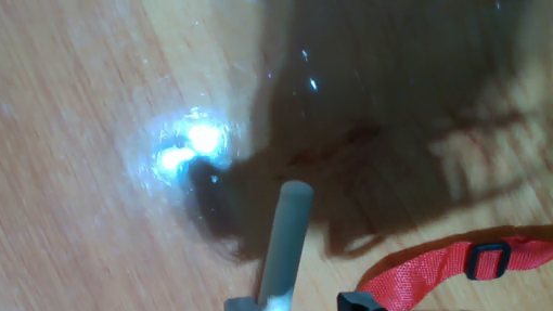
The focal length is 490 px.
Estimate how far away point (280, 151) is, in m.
0.270
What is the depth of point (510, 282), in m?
0.284
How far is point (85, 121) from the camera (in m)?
0.269
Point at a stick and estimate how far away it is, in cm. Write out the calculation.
Position in the image: (284, 251)
Edge pixels: (266, 253), (299, 260)
Size in pixels = √((299 - 266)² + (260 - 253)²) = 34 px
Actual size ≈ 1.5 cm
Depth = focal length · actual size / size in pixels = 490 · 1.5 / 34 = 21.6 cm
